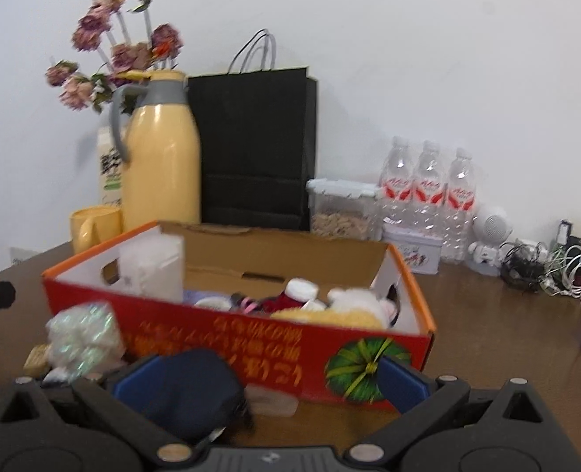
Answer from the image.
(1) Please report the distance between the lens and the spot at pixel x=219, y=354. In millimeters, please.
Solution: 209 mm
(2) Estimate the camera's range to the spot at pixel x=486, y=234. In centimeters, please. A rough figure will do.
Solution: 55 cm
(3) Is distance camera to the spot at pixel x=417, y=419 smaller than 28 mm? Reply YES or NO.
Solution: NO
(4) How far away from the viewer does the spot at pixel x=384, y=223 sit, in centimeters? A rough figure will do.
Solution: 58 cm
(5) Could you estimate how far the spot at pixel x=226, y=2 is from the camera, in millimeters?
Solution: 616 mm
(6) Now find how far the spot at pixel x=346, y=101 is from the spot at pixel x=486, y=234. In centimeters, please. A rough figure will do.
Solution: 37 cm
